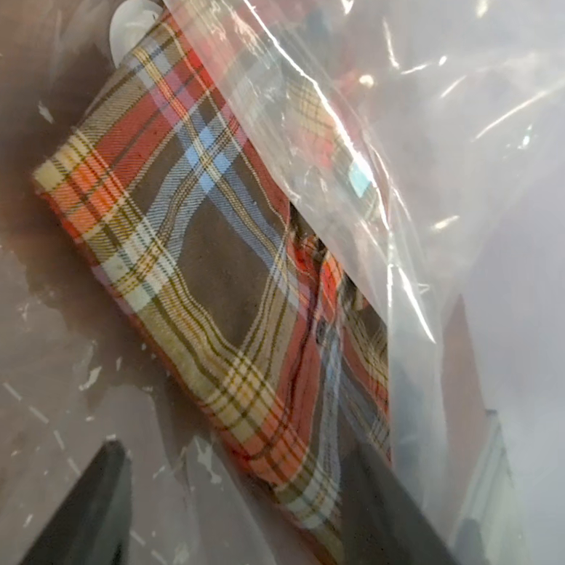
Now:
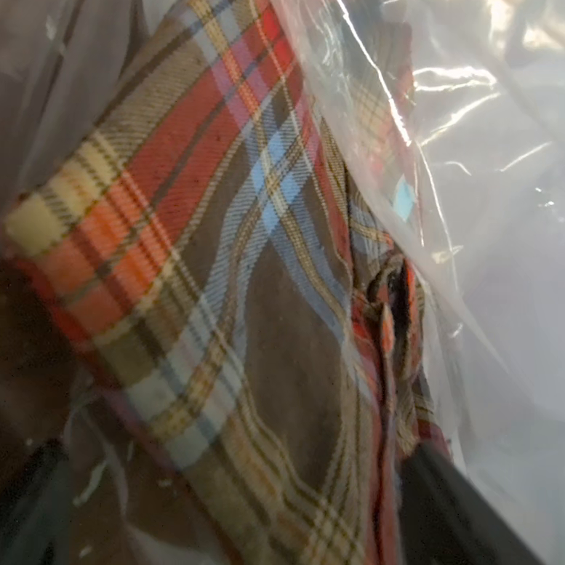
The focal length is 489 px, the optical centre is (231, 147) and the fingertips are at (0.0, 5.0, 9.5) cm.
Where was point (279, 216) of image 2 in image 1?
[214, 181]
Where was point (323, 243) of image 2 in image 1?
[256, 200]
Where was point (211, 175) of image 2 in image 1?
[151, 153]
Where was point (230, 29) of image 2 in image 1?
[163, 66]
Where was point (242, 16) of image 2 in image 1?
[172, 57]
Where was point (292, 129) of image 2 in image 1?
[220, 124]
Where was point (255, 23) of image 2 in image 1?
[182, 60]
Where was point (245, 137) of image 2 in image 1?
[177, 131]
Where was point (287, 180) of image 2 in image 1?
[219, 158]
